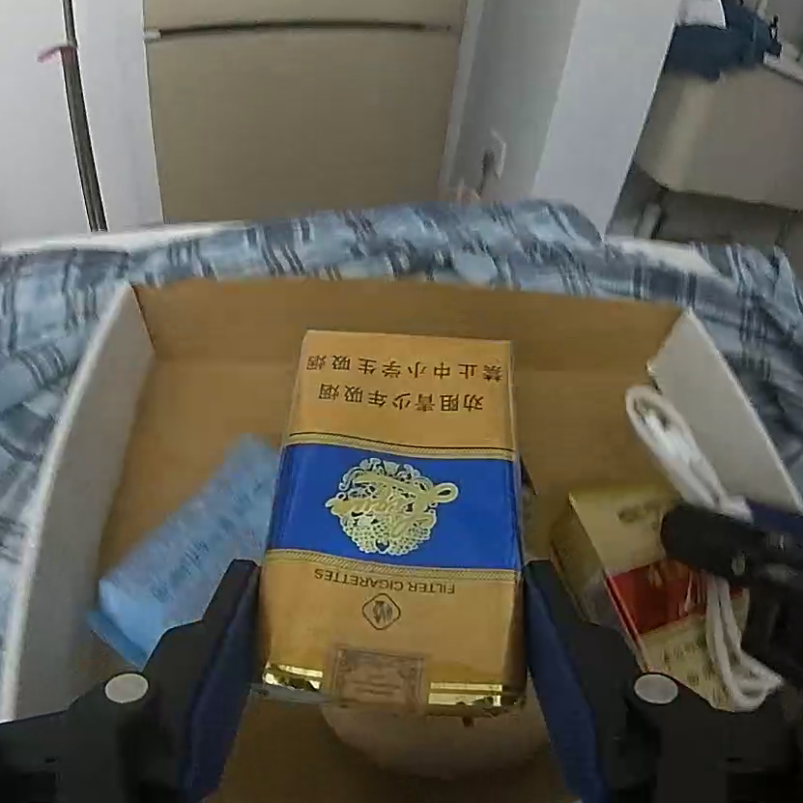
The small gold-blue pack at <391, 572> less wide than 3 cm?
no
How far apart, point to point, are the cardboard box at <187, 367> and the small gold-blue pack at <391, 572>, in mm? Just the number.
158
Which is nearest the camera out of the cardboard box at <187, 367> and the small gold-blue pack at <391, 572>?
small gold-blue pack
